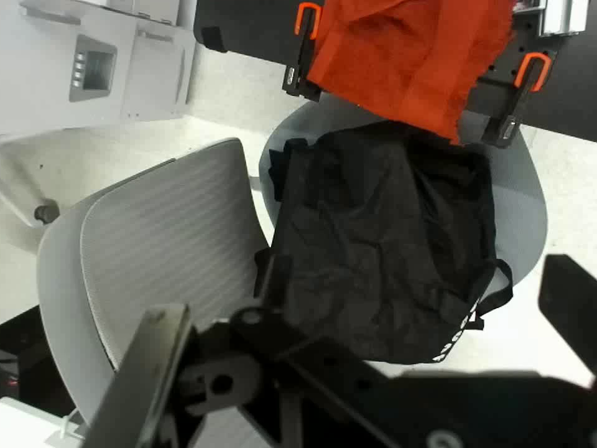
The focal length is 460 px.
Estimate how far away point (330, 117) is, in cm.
80.0
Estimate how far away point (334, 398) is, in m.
0.08
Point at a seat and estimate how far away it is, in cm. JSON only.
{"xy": [155, 243], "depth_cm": 61.8}
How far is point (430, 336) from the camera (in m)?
0.68
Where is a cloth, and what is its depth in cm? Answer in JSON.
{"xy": [406, 51], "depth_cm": 53.3}
